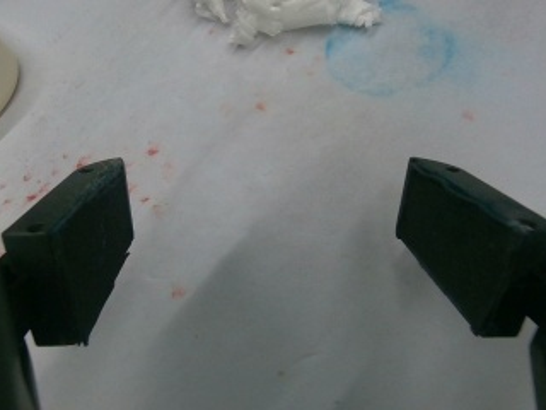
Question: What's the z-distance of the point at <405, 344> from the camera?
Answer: Somewhere near 3.9 inches.

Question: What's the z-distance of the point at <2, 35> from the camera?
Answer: Somewhere near 8.0 inches.

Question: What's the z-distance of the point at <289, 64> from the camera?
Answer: Somewhere near 5.9 inches.

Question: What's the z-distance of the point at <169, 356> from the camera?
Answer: Somewhere near 4.2 inches.

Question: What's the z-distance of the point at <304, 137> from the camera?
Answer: Somewhere near 5.2 inches.

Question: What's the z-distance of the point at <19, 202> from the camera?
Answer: Somewhere near 5.7 inches.

